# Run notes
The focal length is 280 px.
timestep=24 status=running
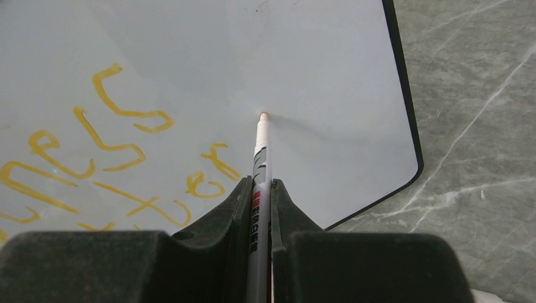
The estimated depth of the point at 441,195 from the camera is 0.293 m.
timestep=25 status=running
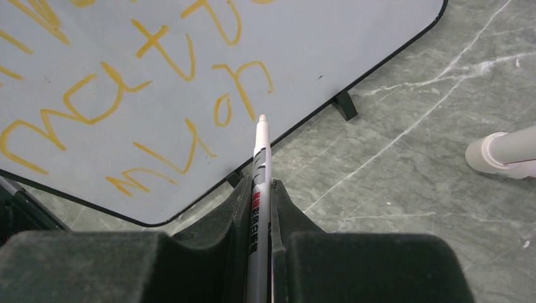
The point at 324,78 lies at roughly 0.286 m from the camera.
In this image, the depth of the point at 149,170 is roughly 0.273 m.
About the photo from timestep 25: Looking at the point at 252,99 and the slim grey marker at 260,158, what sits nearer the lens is the slim grey marker at 260,158.
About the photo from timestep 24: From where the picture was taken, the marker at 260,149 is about 0.155 m away.
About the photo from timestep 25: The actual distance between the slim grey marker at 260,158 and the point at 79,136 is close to 0.174 m.
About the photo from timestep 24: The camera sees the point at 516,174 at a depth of 0.278 m.
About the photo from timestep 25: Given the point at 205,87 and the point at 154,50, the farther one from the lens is the point at 205,87.
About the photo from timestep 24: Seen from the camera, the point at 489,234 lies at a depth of 0.276 m.
